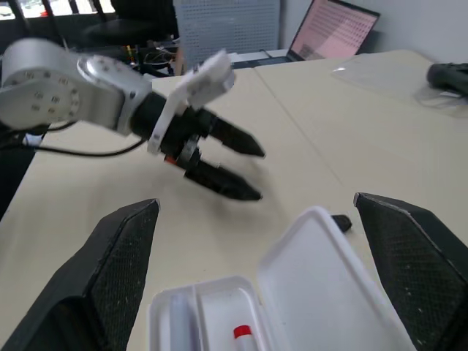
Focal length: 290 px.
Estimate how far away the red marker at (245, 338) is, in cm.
22.6
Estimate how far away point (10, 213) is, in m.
0.330
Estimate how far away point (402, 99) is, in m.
0.509
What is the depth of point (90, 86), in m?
0.244
